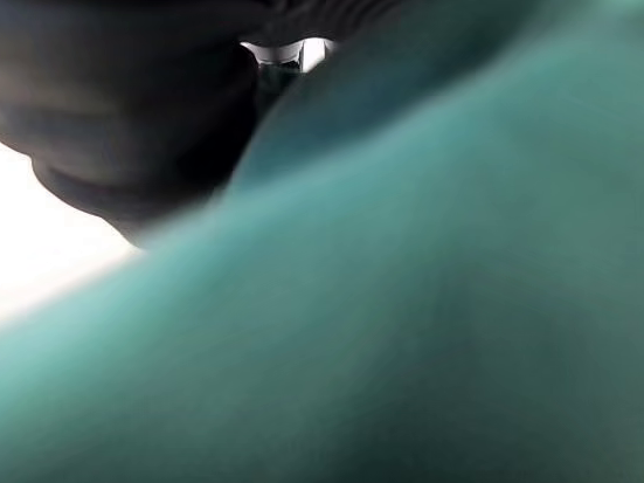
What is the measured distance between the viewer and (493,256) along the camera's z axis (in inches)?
1.85

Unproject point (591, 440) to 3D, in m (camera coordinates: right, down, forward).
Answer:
(0.027, 0.020, 0.038)

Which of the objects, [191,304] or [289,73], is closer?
[191,304]

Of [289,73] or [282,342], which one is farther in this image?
[289,73]

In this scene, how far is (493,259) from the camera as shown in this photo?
47 millimetres

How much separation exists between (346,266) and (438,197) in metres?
0.016

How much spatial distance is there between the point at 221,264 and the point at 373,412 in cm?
2.6

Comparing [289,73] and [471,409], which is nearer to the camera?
[471,409]

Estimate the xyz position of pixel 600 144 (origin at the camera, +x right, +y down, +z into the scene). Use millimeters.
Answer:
(37, -13, 51)

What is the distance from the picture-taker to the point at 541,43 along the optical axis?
0.059m

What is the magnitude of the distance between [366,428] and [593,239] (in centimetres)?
3.5

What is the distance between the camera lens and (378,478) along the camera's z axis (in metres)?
0.037

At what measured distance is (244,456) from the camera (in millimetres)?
38

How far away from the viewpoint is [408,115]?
0.058 metres

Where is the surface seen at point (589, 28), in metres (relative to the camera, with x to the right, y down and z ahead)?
(0.041, -0.033, 0.058)

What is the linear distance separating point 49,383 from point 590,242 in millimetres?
66

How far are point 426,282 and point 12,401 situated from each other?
5.1cm

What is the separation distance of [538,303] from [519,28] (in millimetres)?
45

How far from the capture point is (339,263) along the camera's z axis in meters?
0.048

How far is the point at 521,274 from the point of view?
0.046 metres

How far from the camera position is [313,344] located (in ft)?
0.144
